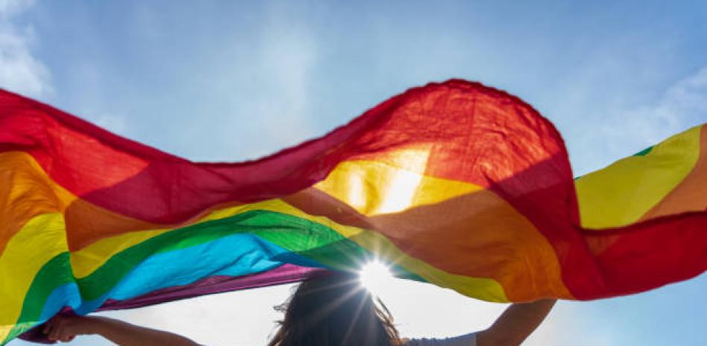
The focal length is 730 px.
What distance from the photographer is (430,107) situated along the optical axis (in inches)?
109

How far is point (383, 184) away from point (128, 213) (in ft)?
3.24

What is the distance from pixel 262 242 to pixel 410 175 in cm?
85

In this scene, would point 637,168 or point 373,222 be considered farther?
point 637,168

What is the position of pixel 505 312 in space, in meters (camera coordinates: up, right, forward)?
(-0.57, 0.62, 3.01)

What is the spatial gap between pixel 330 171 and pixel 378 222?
0.30 meters

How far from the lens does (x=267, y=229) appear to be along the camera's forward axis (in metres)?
3.25

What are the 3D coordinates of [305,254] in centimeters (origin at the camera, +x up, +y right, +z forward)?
(-37, -22, 335)

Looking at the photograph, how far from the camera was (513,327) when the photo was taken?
2.94m

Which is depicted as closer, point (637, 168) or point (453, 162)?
point (453, 162)

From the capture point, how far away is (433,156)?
2869mm

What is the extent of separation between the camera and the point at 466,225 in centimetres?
291

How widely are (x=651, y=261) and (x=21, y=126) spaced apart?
2450mm

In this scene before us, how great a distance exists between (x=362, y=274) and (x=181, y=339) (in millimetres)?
813

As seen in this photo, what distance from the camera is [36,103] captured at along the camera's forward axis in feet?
9.19

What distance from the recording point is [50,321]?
3248 millimetres

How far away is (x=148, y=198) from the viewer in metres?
2.79

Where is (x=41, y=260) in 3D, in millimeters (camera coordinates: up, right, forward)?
(-362, -1287, 3025)

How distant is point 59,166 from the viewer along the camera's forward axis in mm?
2840

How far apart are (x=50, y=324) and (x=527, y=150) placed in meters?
2.19
